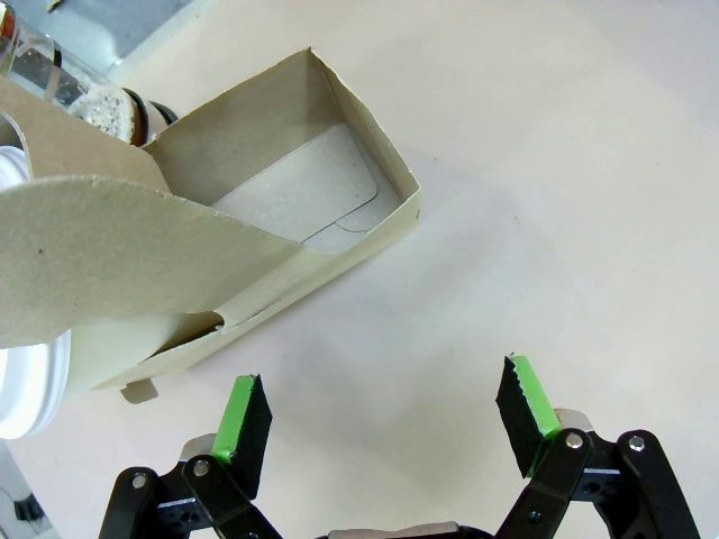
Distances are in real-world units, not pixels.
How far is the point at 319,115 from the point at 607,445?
21.9cm

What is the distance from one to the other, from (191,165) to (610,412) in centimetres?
29.4

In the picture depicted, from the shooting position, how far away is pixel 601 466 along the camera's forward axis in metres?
0.081

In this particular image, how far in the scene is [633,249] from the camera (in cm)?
21.9

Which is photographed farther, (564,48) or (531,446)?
(564,48)

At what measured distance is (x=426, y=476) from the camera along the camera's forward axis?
0.756 feet

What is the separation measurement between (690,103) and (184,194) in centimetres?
36.7

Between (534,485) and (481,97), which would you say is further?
(481,97)

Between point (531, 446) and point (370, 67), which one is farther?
point (370, 67)

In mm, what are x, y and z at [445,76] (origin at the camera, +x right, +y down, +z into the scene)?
(57, -131, 243)

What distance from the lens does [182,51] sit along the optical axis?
27.2 cm

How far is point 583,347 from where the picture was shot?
0.726 ft

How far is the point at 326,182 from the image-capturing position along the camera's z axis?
24.9 centimetres

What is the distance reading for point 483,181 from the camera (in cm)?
23.6

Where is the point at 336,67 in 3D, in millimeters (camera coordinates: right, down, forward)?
(-16, -142, 254)

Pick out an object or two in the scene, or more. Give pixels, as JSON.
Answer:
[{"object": "handle panel", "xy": [111, 252]}]

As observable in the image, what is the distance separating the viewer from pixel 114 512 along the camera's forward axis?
0.075 meters

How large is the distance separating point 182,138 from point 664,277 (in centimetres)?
29.9
